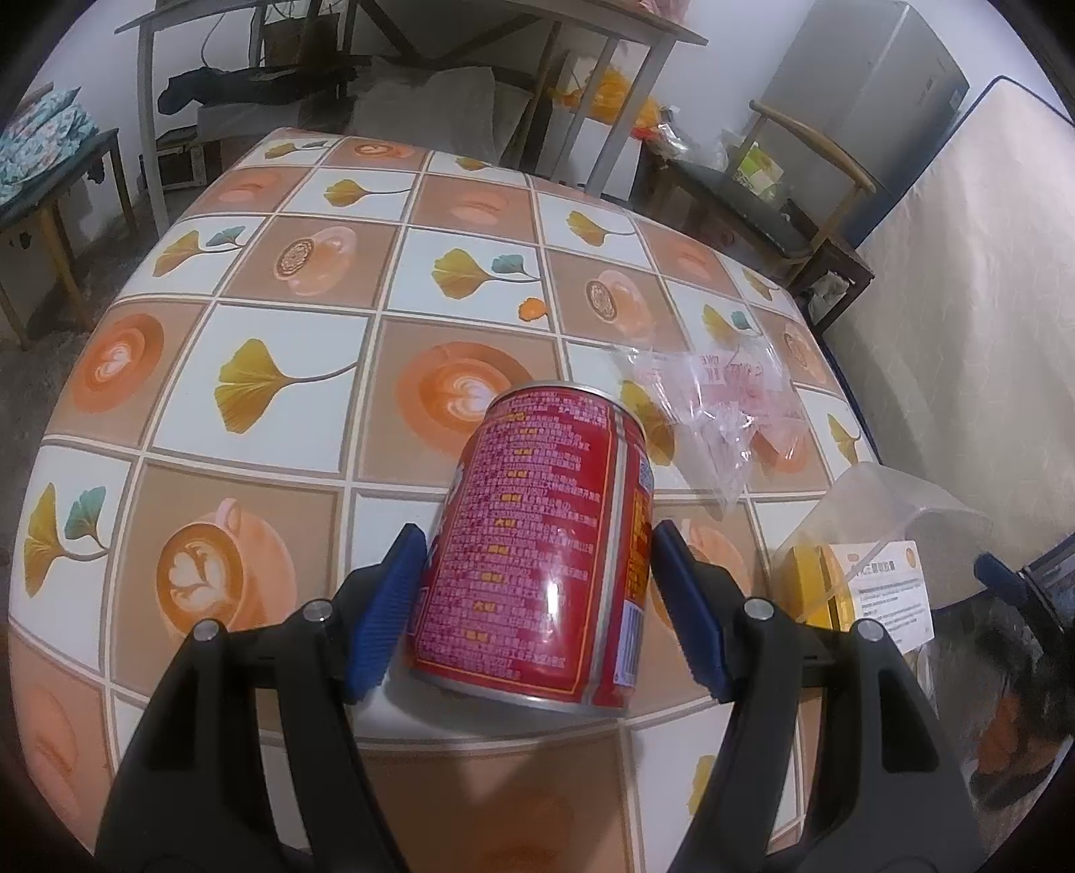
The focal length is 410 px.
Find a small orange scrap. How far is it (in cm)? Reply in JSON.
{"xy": [533, 308], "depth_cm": 22.9}
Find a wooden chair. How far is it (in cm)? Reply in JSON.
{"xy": [826, 144], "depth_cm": 74.3}
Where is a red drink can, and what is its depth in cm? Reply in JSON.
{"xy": [537, 557], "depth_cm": 8.6}
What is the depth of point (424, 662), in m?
0.08
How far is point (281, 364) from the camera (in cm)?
16.2
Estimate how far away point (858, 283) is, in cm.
104.3
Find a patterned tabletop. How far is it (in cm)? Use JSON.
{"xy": [268, 375], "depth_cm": 15.7}
